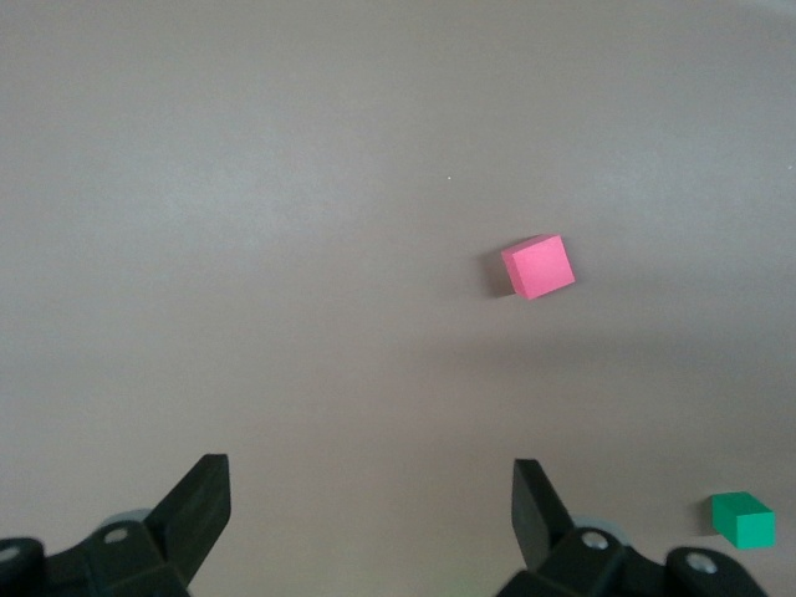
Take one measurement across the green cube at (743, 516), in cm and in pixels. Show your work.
True size ~ 7.3 cm
Opposite edges: (743, 493), (743, 549)
Size in pixels = 549 - 493 = 56 px
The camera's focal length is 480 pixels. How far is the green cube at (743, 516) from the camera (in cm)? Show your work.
Depth = focal length * true size / size in pixels = 480 * 7.3 / 56 = 62.6 cm
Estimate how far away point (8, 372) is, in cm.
63.5
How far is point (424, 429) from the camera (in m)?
0.654
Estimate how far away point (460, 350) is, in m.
0.637
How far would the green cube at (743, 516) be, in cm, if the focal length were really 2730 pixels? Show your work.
Depth = focal length * true size / size in pixels = 2730 * 7.3 / 56 = 355.9 cm
